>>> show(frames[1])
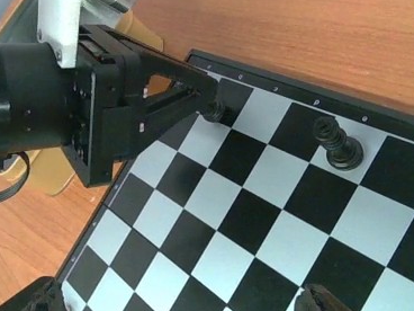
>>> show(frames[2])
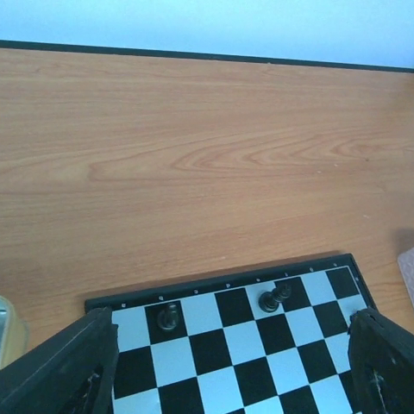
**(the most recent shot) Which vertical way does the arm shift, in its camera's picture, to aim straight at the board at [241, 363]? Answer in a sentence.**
I'd say down.

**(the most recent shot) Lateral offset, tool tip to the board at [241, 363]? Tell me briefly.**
Maybe 7mm right.

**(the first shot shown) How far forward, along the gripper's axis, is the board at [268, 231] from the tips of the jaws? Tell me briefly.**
Approx. 136mm.

